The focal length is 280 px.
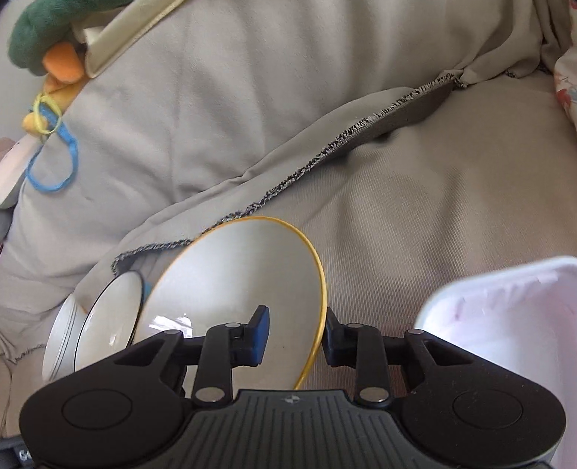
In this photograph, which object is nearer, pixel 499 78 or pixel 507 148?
pixel 507 148

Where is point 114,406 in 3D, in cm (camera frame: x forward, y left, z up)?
(4.3, 3.9, -3.7)

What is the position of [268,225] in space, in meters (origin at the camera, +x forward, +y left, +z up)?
(0.160, 0.012, 0.005)

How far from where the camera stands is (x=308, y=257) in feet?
0.441

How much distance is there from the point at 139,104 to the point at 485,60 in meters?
0.463

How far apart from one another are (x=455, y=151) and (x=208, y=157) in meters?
0.301

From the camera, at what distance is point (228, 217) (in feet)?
1.044

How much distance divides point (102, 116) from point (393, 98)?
38.2 centimetres

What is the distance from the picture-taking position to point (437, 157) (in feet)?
0.720

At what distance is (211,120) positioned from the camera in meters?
0.325

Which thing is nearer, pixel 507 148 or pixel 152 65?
pixel 507 148

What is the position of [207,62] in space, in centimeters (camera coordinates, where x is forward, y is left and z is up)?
(27.6, 9.6, 20.6)

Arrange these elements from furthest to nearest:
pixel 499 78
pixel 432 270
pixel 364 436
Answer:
pixel 499 78 → pixel 432 270 → pixel 364 436

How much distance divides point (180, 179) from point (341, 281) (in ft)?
0.936

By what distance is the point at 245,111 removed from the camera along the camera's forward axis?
323mm

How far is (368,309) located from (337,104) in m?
0.261

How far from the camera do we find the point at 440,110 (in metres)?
0.263

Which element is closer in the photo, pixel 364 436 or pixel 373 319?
pixel 364 436

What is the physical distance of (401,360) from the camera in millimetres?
83

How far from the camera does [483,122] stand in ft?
0.711

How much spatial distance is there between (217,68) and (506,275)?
1.114 ft

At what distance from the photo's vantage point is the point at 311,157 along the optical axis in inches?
11.67

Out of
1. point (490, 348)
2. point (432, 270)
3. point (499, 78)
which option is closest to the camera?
point (490, 348)
